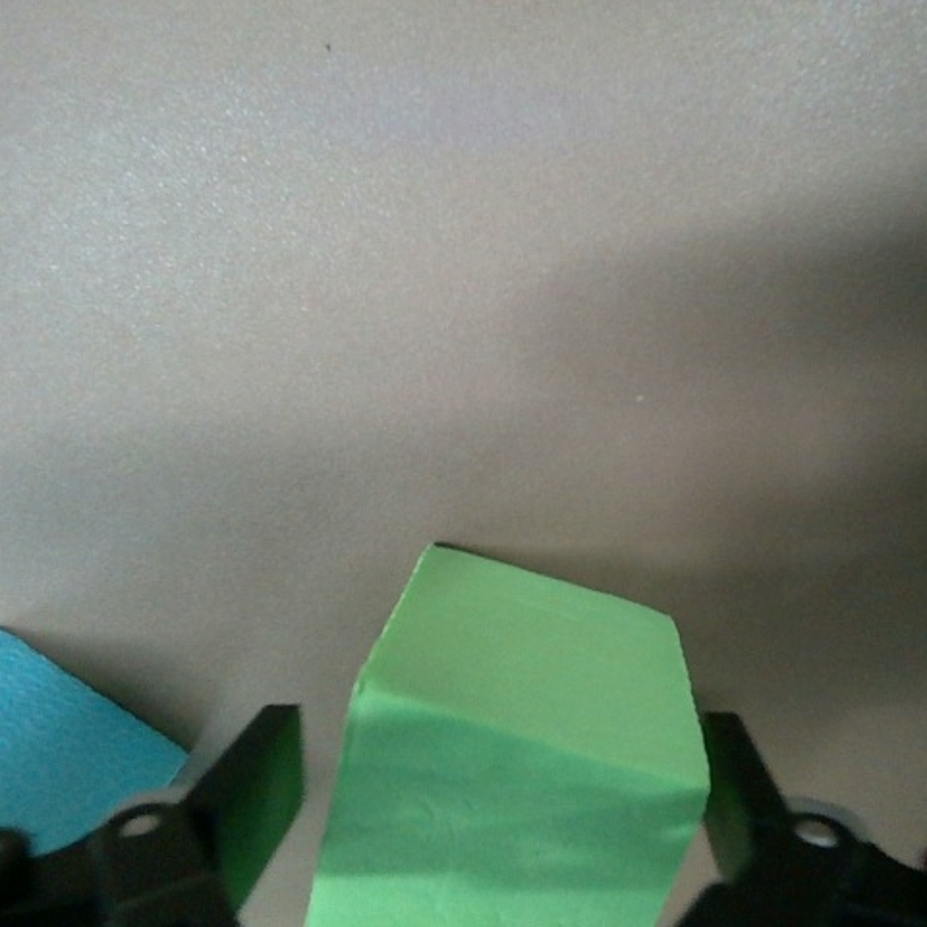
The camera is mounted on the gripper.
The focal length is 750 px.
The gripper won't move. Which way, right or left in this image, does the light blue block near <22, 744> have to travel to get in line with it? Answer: Right.
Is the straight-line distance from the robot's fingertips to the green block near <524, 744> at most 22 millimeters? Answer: No.
